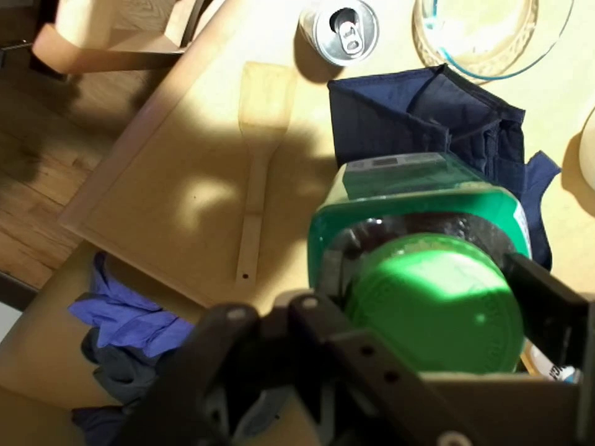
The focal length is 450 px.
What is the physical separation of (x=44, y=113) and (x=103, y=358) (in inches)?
29.56

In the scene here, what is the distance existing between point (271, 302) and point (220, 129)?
0.871 feet

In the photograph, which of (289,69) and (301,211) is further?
(301,211)

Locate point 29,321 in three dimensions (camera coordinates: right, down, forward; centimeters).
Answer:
(-60.8, 22.5, 109.9)

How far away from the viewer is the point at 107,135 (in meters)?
1.369

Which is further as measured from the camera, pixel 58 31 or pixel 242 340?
pixel 58 31

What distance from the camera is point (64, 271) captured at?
3.627 feet

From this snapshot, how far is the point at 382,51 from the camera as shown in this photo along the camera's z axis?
0.526 m

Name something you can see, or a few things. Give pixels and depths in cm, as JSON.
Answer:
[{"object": "wooden spatula", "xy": [257, 167], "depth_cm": 57.7}]

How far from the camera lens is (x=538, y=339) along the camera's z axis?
0.430 feet

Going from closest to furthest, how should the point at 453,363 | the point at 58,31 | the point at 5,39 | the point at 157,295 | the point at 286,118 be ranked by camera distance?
the point at 453,363 < the point at 58,31 < the point at 286,118 < the point at 157,295 < the point at 5,39

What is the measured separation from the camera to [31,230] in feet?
4.848

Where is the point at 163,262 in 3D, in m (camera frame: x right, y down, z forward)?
(-0.177, 0.054, 0.627)

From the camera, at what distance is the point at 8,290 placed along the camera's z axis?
1.478 metres

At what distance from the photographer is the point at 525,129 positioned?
1.932ft

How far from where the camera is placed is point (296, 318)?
117 millimetres

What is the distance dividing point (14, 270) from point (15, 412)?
1.937 feet

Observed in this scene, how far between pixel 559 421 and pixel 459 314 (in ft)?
0.177
